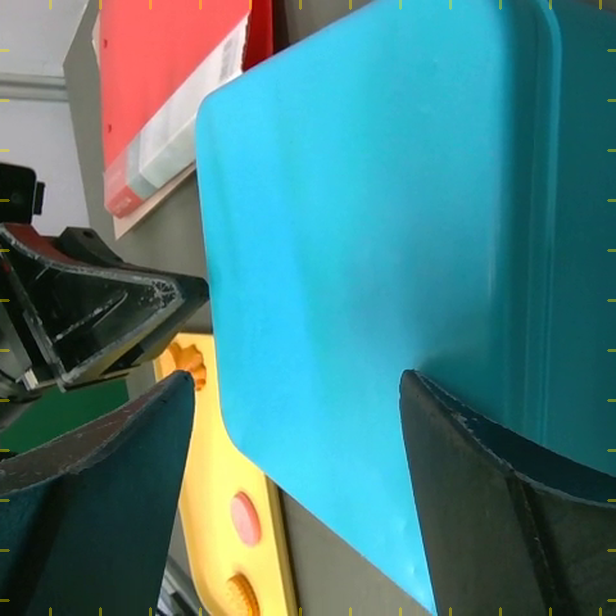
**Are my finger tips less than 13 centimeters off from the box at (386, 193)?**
yes

